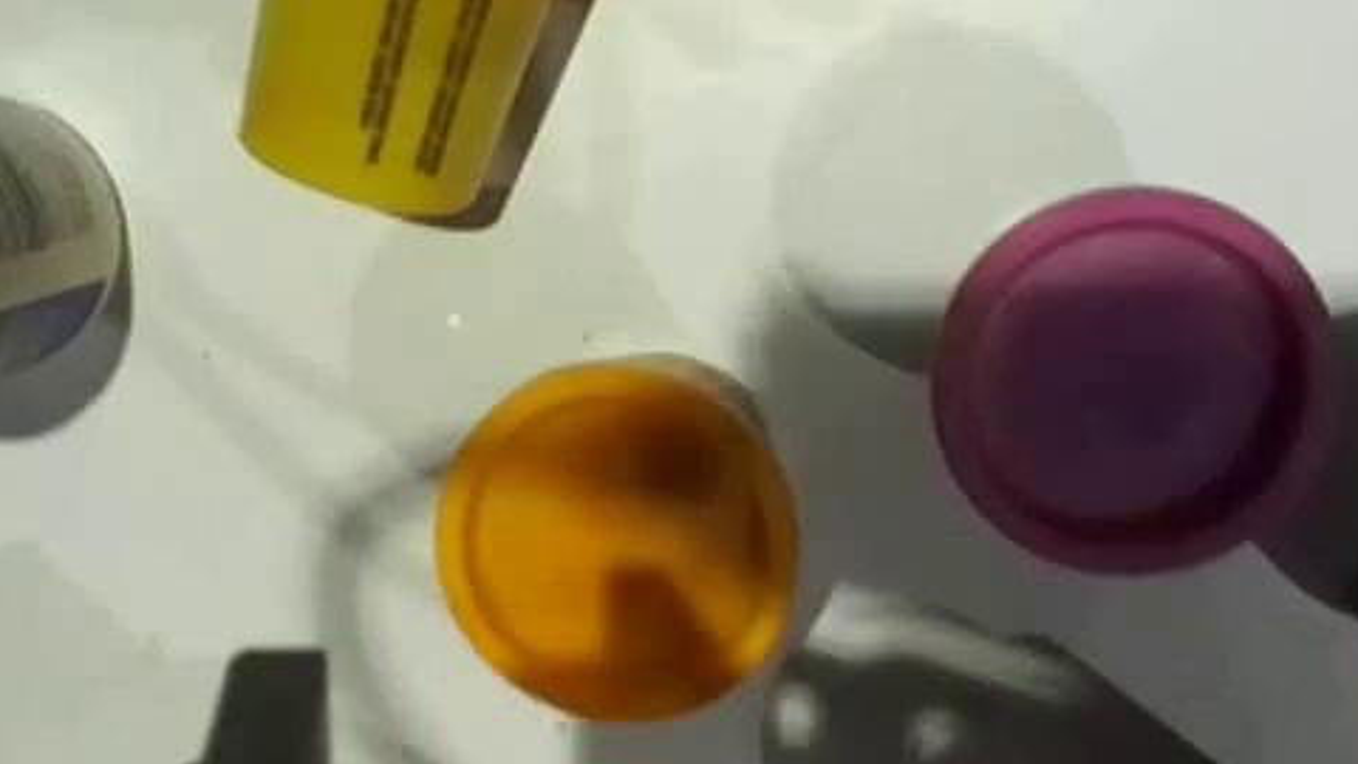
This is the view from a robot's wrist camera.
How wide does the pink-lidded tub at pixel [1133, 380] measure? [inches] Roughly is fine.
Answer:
2 in
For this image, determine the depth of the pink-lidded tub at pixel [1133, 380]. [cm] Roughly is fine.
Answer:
About 28 cm.
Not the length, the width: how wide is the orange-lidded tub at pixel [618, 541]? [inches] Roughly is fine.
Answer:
2 in or so.
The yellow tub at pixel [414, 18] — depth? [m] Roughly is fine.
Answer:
Maybe 0.29 m.
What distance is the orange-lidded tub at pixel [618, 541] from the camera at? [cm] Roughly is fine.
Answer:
It's roughly 29 cm from the lens.
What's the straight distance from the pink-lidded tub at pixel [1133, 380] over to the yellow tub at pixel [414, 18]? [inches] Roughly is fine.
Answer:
That's roughly 4 in.
